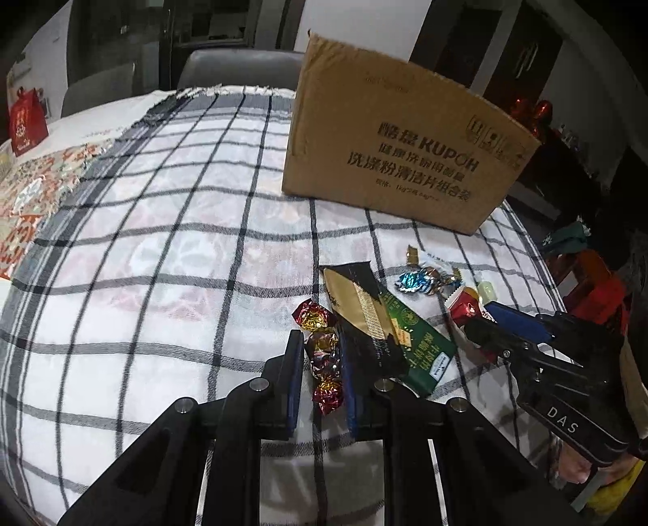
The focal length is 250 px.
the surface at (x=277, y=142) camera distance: 29.6 centimeters
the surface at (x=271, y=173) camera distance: 24.8 centimeters
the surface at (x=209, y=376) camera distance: 12.7 centimeters
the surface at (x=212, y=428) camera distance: 6.2 centimeters
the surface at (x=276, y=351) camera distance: 14.6 centimeters
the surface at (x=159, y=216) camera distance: 18.5 centimeters
